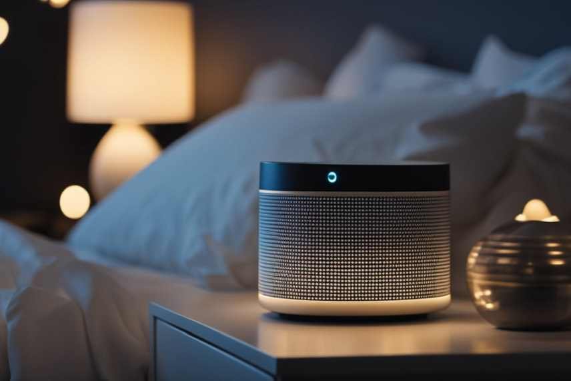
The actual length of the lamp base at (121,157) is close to 0.2 meters.
